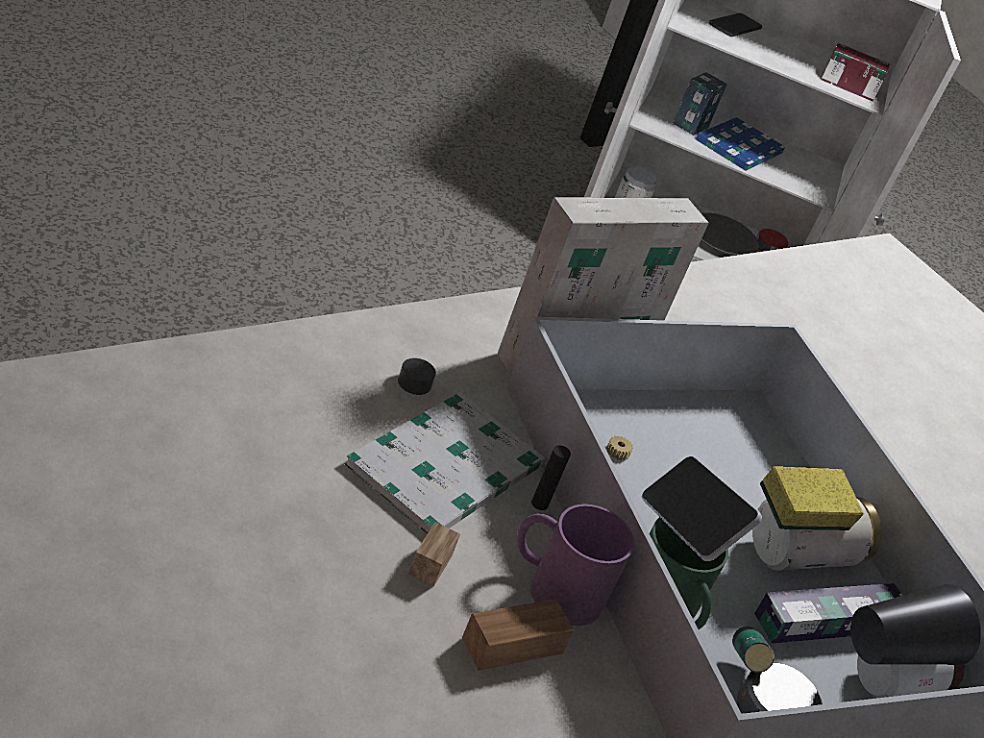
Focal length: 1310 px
Range to the mug at (573, 570)?
A: 2.1m
B: 1.4m
C: 3.3m
B
Range to the spot at pixel (740, 374)?
A: 1.3m
B: 1.8m
C: 0.9m
B
Range to the block at (433, 553)?
A: 0.6m
B: 1.4m
C: 0.9m
D: 0.4m
B
Range to the spot at pixel (597, 416)?
A: 1.7m
B: 3.3m
A
Range to the spot at pixel (398, 464)?
A: 0.8m
B: 1.5m
B
